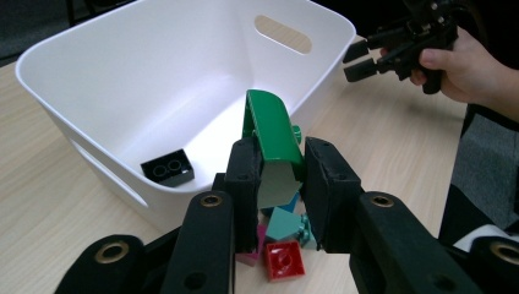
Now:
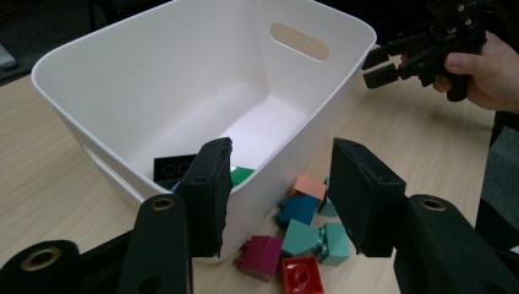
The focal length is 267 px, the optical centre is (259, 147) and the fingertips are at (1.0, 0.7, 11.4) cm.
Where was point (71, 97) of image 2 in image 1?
[57, 91]
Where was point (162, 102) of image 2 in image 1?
[147, 95]
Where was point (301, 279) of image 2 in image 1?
[284, 262]
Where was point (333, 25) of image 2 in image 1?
[315, 19]
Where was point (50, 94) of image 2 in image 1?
[36, 90]
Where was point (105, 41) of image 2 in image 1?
[90, 34]
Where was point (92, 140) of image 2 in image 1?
[81, 136]
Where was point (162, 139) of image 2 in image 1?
[148, 131]
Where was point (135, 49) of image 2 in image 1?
[120, 43]
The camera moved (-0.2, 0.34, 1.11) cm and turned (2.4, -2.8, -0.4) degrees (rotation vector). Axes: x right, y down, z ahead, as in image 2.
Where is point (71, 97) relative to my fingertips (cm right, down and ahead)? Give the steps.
In image 1: (57, 91)
Lens distortion: small
Corrected for the turn = (57, 91) rotated by (-2.4, 2.8, 0.4) degrees = (79, 103)
Shift in x = 79 - 71 = 8 px, too small to triangulate
Estimated depth ~ 21.3 cm
Right of the camera ~ -15.2 cm
Down from the camera ~ -4.0 cm
From the fingertips = (right, down, depth) - fingertips = (-15.2, -4.0, 21.3) - (1.0, 0.7, 11.4) = (-16.2, -4.7, 9.9) cm
Between the fingers? no
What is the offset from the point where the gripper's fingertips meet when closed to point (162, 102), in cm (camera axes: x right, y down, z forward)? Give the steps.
In image 1: (147, 95)
Lens distortion: small
Corrected for the turn = (147, 95) rotated by (-2.4, 2.8, 0.4) degrees = (163, 107)
Shift in y = 107 - 102 = 5 px, too small to triangulate
Estimated depth ~ 30.8 cm
Right of the camera = (x - centre x) * depth / focal length = (162 - 259) * 30.8 / 267 = -11.2 cm
Down from the camera = (y - centre y) * depth / focal length = (102 - 147) * 30.8 / 267 = -5.2 cm
From the fingertips = (right, down, depth) - fingertips = (-11.2, -5.2, 30.8) - (1.0, 0.7, 11.4) = (-12.2, -5.9, 19.4) cm
Between the fingers? no
